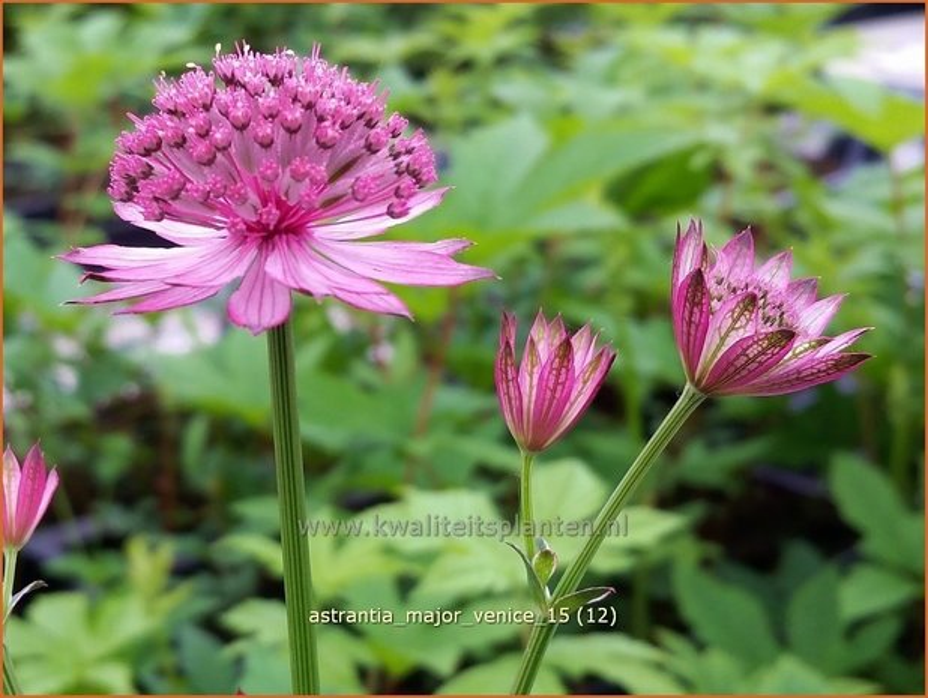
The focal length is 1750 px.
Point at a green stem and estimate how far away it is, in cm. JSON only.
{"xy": [292, 506], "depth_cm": 11.7}
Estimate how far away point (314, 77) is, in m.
0.132
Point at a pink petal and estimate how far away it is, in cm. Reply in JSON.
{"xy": [404, 261], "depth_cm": 12.2}
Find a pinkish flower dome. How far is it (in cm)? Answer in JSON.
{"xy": [271, 194], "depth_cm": 12.7}
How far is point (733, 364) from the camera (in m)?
0.119
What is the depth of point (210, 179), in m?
0.124
